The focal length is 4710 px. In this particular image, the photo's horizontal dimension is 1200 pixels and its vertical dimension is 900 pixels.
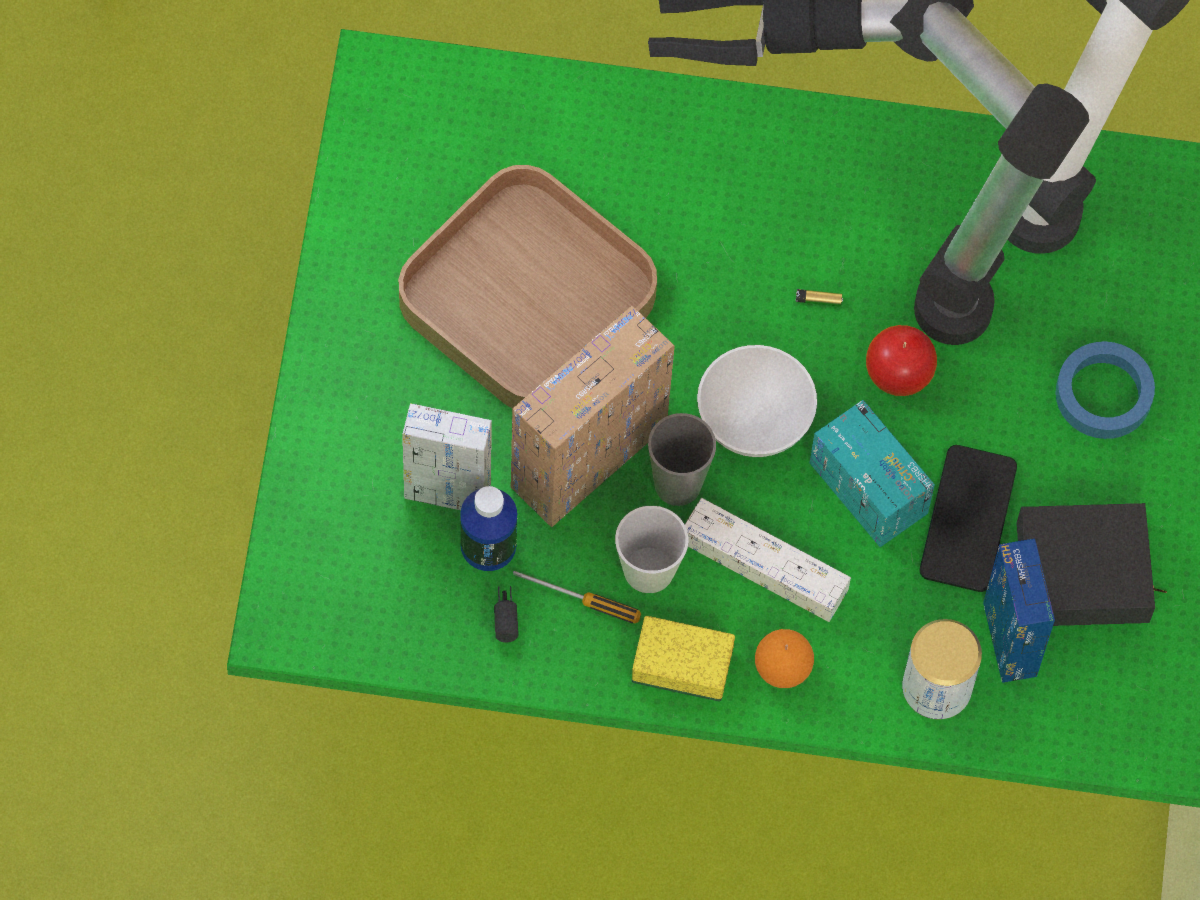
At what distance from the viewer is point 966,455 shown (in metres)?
5.098

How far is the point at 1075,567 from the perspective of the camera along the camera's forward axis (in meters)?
5.008

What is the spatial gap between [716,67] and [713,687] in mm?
1517

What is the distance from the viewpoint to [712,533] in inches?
197.75

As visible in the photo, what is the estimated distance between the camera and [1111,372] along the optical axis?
5.151m

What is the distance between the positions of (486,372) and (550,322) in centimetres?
11.2

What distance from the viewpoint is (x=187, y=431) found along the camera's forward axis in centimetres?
603.6

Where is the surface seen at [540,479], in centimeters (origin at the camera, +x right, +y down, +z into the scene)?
(-6.3, 3.1, 497.5)

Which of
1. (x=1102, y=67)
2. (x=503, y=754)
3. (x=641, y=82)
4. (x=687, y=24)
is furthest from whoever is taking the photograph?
(x=687, y=24)

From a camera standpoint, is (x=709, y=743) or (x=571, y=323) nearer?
(x=571, y=323)

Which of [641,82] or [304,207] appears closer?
[641,82]

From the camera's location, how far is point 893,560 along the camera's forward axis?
16.589 feet

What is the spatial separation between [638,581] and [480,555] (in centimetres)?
17.0

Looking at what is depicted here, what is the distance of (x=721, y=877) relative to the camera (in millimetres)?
5817

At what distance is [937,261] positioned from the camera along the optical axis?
16.591 ft

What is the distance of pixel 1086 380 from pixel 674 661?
573mm

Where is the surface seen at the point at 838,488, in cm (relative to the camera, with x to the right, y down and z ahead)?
(25.6, 4.1, 506.4)
